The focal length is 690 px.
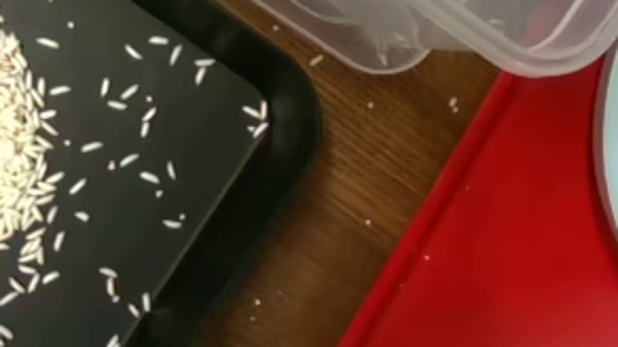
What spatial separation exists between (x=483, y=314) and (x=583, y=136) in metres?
0.079

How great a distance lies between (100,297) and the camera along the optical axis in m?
0.238

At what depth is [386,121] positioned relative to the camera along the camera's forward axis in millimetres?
253

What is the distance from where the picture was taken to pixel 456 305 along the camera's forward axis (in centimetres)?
26.5

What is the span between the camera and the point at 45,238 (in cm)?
23.2

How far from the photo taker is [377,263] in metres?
0.259

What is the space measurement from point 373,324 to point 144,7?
14.1cm

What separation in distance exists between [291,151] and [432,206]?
0.058 meters

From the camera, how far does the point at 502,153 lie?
261mm

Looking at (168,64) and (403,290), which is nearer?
(168,64)

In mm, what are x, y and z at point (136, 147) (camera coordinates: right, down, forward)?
(-59, -9, 234)

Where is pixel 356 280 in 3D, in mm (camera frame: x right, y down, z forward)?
(17, 40, 258)

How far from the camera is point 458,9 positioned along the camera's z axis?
14.9 cm

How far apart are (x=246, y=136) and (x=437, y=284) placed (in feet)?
0.300

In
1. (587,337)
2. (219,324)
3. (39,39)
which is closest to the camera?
(39,39)

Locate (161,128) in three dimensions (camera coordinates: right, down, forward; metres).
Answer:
(-0.051, -0.016, 0.235)

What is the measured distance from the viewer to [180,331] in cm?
24.0

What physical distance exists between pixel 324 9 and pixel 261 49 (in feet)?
0.089

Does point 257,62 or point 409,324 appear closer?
point 257,62

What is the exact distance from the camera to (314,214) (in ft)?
0.827

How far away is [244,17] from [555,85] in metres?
0.120

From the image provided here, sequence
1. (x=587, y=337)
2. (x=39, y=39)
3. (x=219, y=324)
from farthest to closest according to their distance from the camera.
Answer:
(x=587, y=337), (x=219, y=324), (x=39, y=39)

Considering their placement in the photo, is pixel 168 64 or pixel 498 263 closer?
pixel 168 64
